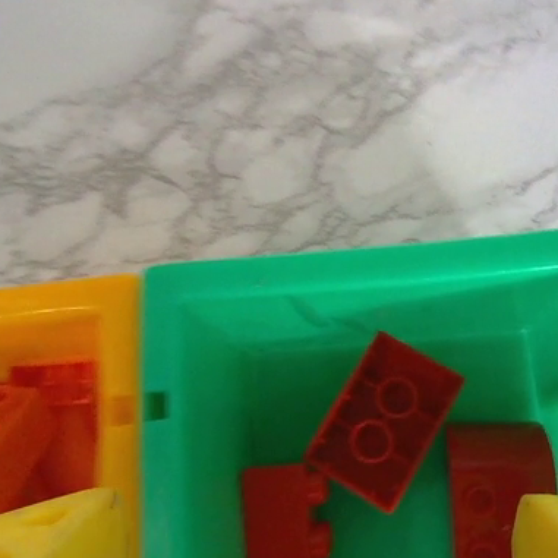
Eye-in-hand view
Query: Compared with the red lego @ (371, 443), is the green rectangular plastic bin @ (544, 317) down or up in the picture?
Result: up
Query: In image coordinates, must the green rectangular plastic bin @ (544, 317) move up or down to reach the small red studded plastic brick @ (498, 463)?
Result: down
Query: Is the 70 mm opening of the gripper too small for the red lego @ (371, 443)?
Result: no
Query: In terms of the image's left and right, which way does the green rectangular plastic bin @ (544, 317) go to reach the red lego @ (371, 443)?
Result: left
